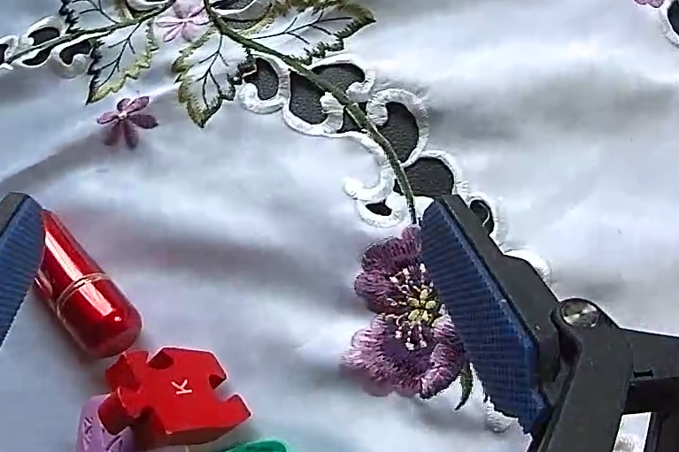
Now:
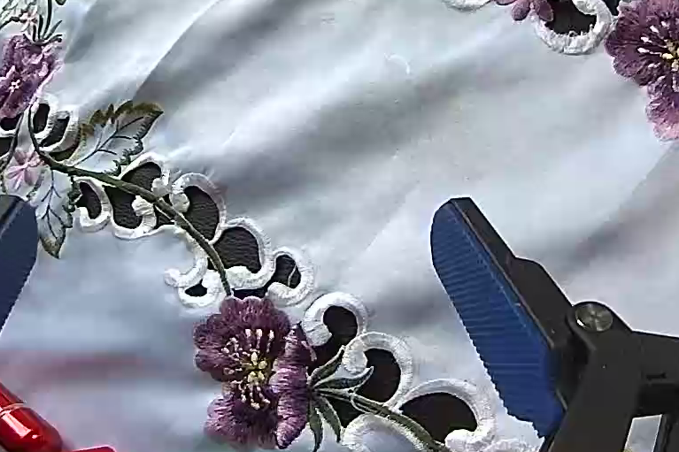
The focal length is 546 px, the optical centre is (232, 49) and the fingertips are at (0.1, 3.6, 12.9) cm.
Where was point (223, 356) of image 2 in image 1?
[389, 285]
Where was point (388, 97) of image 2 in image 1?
[603, 91]
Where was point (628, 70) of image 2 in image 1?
out of view
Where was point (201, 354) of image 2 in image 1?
[363, 276]
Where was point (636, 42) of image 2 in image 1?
out of view
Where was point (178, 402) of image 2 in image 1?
[316, 321]
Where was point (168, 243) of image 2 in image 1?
[353, 151]
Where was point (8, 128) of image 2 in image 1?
out of view
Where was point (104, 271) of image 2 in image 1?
[264, 157]
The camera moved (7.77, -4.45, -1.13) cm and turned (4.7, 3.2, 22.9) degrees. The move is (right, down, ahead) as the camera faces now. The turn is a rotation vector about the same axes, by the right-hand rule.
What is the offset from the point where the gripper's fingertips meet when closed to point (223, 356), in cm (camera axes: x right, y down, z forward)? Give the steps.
Same point in image 1: (389, 285)
Lens distortion: too large to triangulate
Depth ≈ 17.9 cm
Right of the camera ≈ -0.3 cm
Down from the camera ≈ 11.4 cm
From the fingertips = (right, down, depth) - fingertips = (-0.3, 11.4, 17.9) - (0.1, 3.6, 12.9) = (-0.4, 7.8, 5.0) cm
Between the fingers? no
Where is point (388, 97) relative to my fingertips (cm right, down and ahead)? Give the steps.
Same point in image 1: (603, 91)
Lens distortion: too large to triangulate
Depth ≈ 20.1 cm
Right of the camera ≈ 5.9 cm
Down from the camera ≈ 1.8 cm
From the fingertips = (right, down, depth) - fingertips = (5.9, 1.8, 20.1) - (0.1, 3.6, 12.9) = (5.8, -1.8, 7.2) cm
Between the fingers? no
